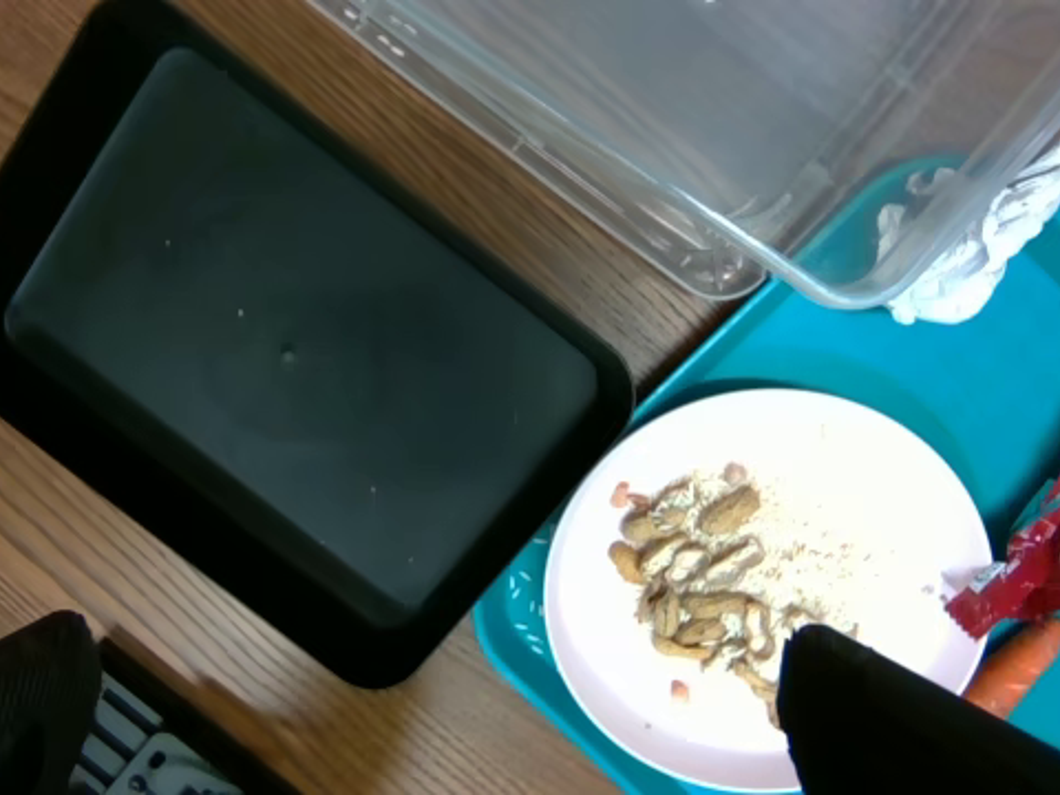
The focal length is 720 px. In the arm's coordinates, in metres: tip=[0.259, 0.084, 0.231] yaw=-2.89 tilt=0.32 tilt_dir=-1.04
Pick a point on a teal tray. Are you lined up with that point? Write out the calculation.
Teal tray: pixel (997, 383)
Where the gripper would land: (485, 398)
Offset right in the image ≈ 0.218 m
Offset up in the image ≈ 0.014 m
Image right, in the arm's axes = (cos(yaw), sin(yaw)) = (cos(-2.89), sin(-2.89)) = (-0.969, -0.249)
Image up, in the arm's axes = (-sin(yaw), cos(yaw)) = (0.249, -0.969)
Move = offset right × image right + offset up × image up = 0.218 × (-0.969, -0.249) + 0.014 × (0.249, -0.969) = (-0.208, -0.068) m
Target = tip + move = (0.259, 0.084) + (-0.208, -0.068) = (0.051, 0.016) m
Distance to move = √((-0.208)² + (-0.068)²) = 0.219 m
Lined up (within 0.02 m)? 0.219 ≥ 0.02, so no
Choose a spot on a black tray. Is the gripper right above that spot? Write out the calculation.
Black tray: pixel (215, 312)
Where the gripper would land: (485, 398)
Offset right in the image ≈ -0.127 m
Offset up in the image ≈ 0.037 m
Image right, in the arm's axes = (cos(yaw), sin(yaw)) = (cos(-2.89), sin(-2.89)) = (-0.969, -0.249)
Image up, in the arm's axes = (-sin(yaw), cos(yaw)) = (0.249, -0.969)
Move = offset right × image right + offset up × image up = -0.127 × (-0.969, -0.249) + 0.037 × (0.249, -0.969) = (0.132, -0.004) m
Target = tip + move = (0.259, 0.084) + (0.132, -0.004) = (0.391, 0.080) m
Distance to move = √(0.132² + (-0.004)²) = 0.132 m
Lined up (within 0.02 m)? 0.132 ≥ 0.02, so no
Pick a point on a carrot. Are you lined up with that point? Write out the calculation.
Carrot: pixel (1021, 661)
Where the gripper would land: (485, 398)
Offset right in the image ≈ 0.234 m
Offset up in the image ≈ -0.105 m
Image right, in the arm's axes = (cos(yaw), sin(yaw)) = (cos(-2.89), sin(-2.89)) = (-0.969, -0.249)
Image up, in the arm's axes = (-sin(yaw), cos(yaw)) = (0.249, -0.969)
Move = offset right × image right + offset up × image up = 0.234 × (-0.969, -0.249) + (-0.105) × (0.249, -0.969) = (-0.253, 0.043) m
Target = tip + move = (0.259, 0.084) + (-0.253, 0.043) = (0.006, 0.127) m
Distance to move = √((-0.253)² + 0.043²) = 0.257 m
Lined up (within 0.02 m)? 0.257 ≥ 0.02, so no
